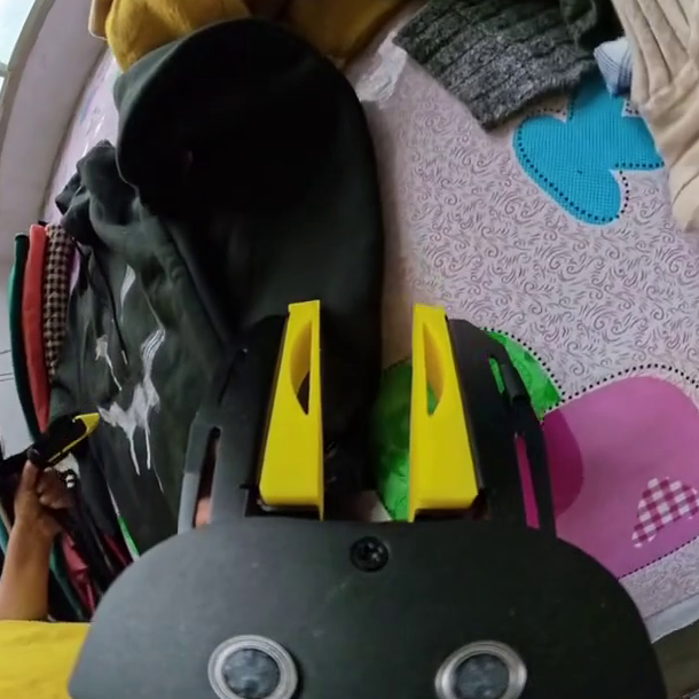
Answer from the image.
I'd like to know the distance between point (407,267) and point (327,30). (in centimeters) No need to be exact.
23
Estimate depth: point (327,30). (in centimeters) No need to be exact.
19
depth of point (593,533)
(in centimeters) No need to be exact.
15
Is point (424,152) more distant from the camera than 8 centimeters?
yes
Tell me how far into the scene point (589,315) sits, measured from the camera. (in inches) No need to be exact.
6
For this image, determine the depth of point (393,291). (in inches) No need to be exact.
9
